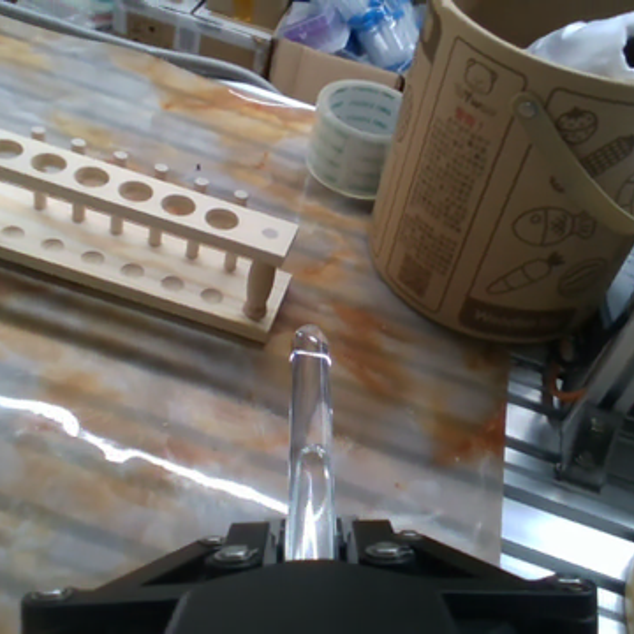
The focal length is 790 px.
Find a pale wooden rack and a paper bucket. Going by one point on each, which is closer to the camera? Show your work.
Pale wooden rack: at (131, 254), depth ≈ 57.0 cm
Paper bucket: at (529, 182), depth ≈ 49.8 cm
Comparison: 49.8 < 57.0
Closer: paper bucket
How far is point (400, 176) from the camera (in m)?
0.573
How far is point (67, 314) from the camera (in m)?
0.534
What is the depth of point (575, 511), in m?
0.507
